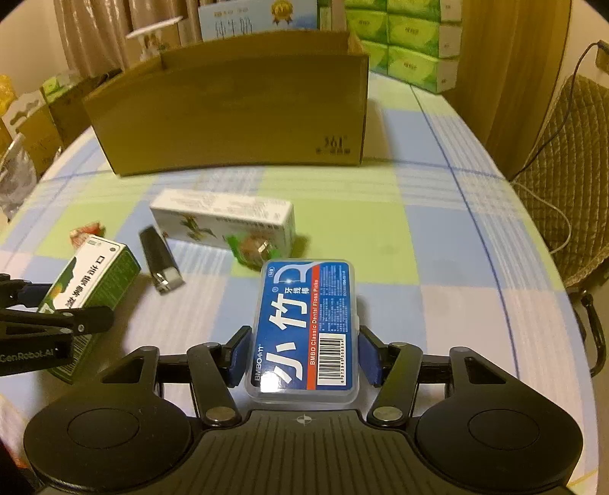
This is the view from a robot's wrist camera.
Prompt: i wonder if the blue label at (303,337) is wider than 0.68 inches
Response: yes

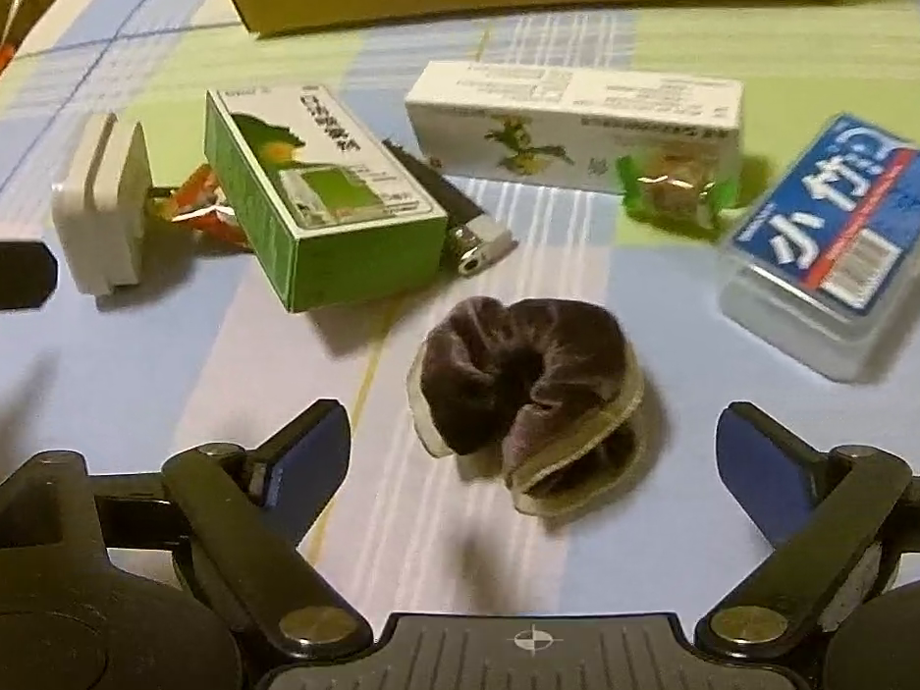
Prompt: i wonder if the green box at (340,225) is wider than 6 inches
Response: no

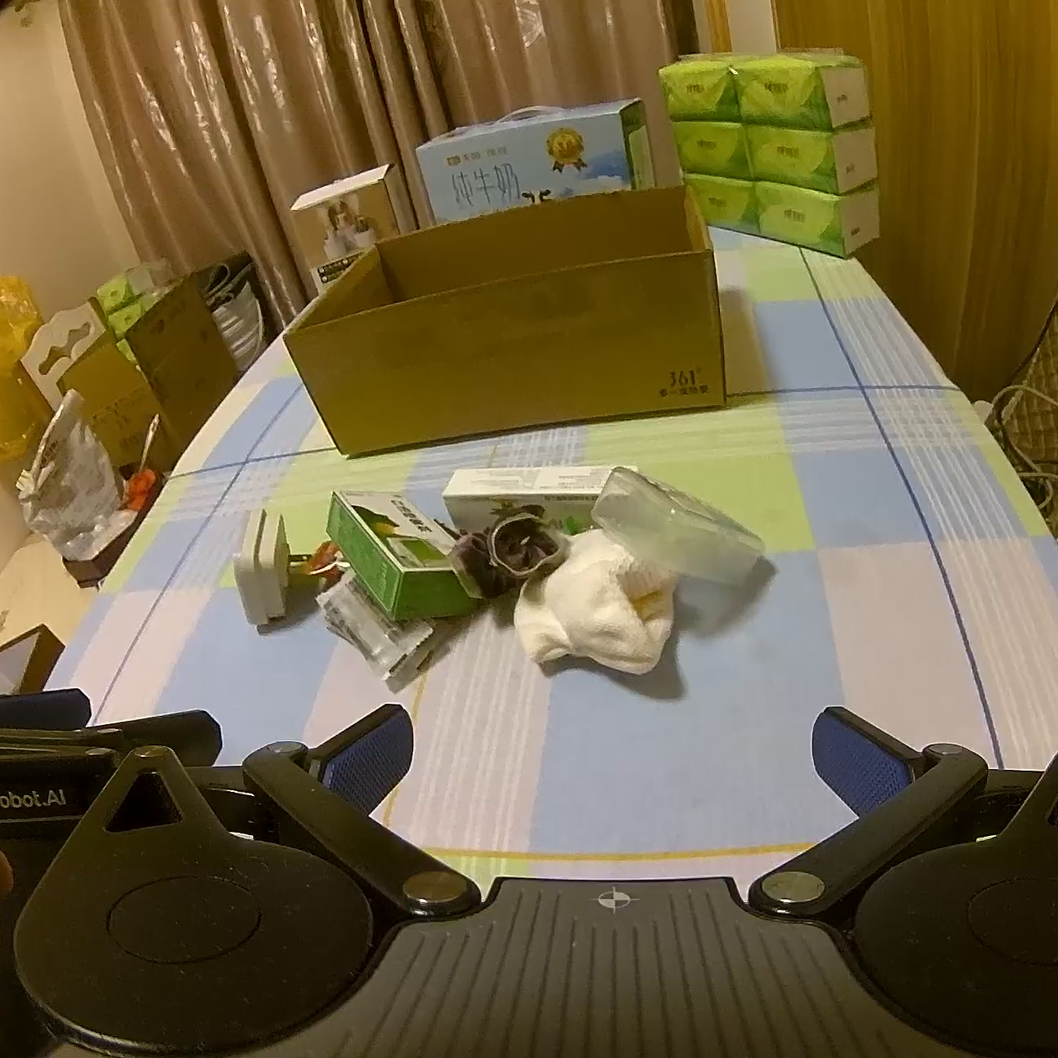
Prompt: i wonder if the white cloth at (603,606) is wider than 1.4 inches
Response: yes

